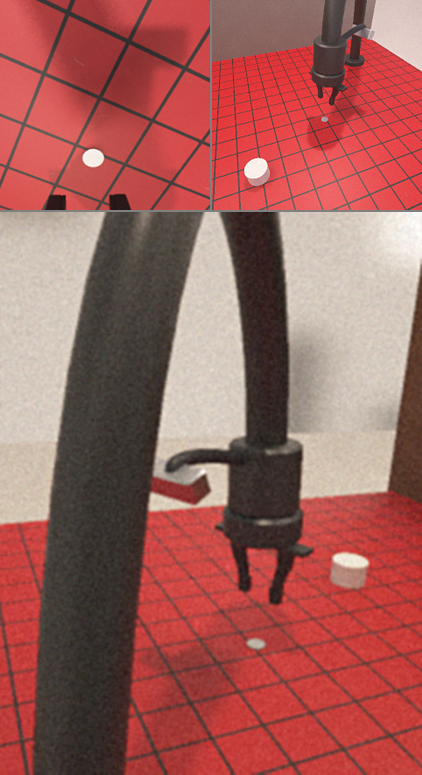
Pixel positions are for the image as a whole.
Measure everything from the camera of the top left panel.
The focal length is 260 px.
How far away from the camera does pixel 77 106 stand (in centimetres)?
21.8

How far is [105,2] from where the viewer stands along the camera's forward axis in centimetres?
18.9

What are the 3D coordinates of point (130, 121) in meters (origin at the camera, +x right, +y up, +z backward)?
(0.022, -0.014, -0.226)

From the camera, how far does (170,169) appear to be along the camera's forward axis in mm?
248

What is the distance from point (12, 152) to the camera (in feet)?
0.76

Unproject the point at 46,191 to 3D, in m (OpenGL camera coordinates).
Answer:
(-0.059, -0.087, -0.250)

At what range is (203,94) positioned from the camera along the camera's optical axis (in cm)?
22.1

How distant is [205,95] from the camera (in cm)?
22.1

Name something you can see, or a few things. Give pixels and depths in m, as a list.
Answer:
- coin [93, 157]: 0.236 m

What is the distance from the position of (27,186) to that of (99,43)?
155mm

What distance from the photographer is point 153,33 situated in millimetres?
200

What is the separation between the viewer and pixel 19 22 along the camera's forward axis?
190mm
